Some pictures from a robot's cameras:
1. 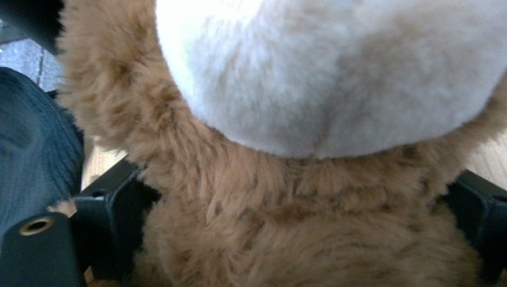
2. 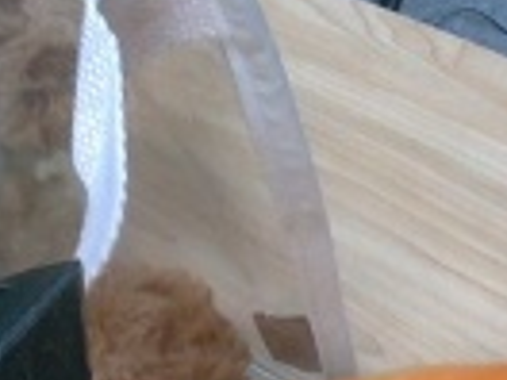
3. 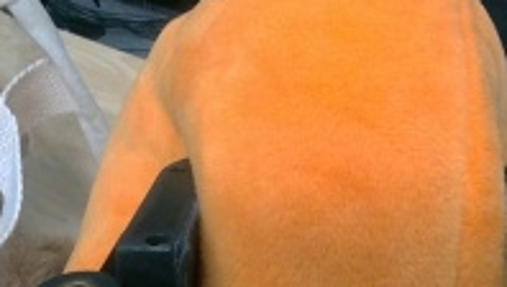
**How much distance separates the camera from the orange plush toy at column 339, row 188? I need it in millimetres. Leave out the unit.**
77

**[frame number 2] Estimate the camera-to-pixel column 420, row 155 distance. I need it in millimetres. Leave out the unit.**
371

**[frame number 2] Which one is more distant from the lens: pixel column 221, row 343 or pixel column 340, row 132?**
pixel column 340, row 132

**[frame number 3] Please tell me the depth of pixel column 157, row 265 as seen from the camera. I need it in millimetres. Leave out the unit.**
72

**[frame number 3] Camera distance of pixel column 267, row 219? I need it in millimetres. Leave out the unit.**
77

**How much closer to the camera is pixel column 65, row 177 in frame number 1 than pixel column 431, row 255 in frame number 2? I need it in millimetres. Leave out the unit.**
185

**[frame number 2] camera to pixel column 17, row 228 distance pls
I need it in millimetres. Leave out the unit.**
265

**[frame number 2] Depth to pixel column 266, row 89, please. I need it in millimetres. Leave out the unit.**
177

